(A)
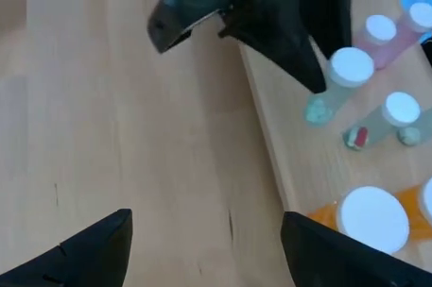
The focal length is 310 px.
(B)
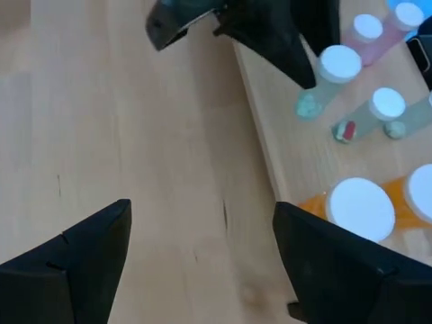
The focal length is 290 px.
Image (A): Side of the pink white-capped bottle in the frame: right.
